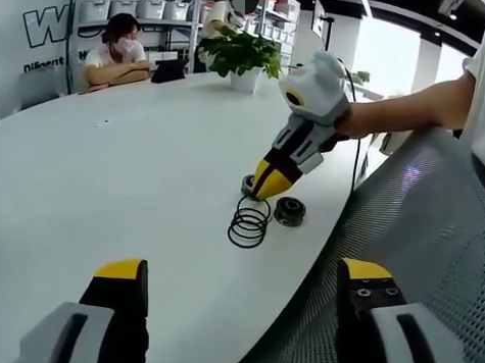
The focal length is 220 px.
how wide is the wheel located at (289,212), more than 3 cm?
Yep.

